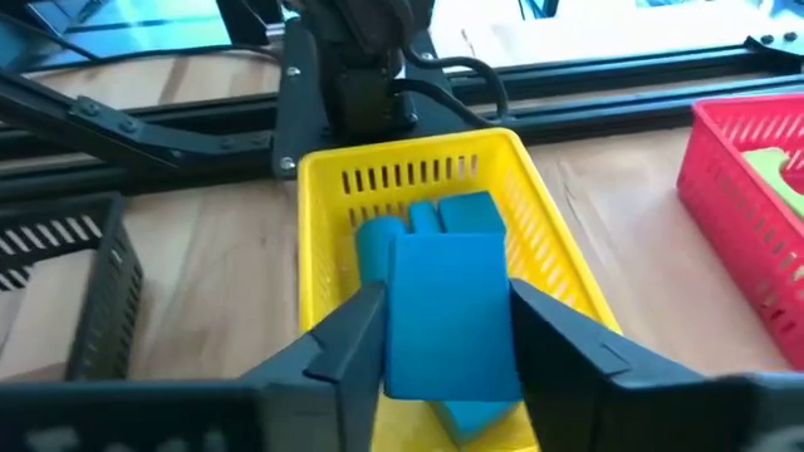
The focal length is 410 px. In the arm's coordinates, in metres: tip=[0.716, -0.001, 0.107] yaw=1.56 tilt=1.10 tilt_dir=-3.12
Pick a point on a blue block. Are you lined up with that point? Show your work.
Blue block: at (447, 301)
Going straight down, the gripper lands at: (449, 295)
Offset right in the image ≈ -0.001 m
Offset up in the image ≈ -0.009 m
Image right, in the arm's axes = (cos(yaw), sin(yaw)) = (cos(1.56), sin(1.56)) = (0.011, 1.000)
Image up, in the arm's axes = (-sin(yaw), cos(yaw)) = (-1.000, 0.011)
Move = offset right × image right + offset up × image up = -0.001 × (0.011, 1.000) + (-0.009) × (-1.000, 0.011) = (0.009, -0.001) m
Goal = tip + move = (0.716, -0.001) + (0.009, -0.001) = (0.725, -0.002) m
Length of the move = √(0.009² + (-0.001)²) = 0.009 m
Lined up (within 0.02 m)? 0.009 < 0.02, so yes
